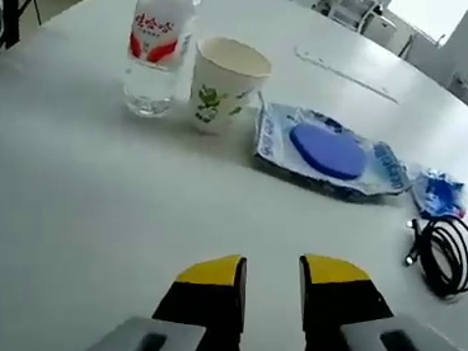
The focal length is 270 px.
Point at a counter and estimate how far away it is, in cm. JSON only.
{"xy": [50, 205], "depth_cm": 14.2}
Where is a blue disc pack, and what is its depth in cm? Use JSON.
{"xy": [326, 153], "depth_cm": 31.0}
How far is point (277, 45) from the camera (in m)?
0.53
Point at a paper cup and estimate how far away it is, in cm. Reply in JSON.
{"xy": [224, 84], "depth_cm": 22.4}
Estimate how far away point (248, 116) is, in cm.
31.7
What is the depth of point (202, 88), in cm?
23.1
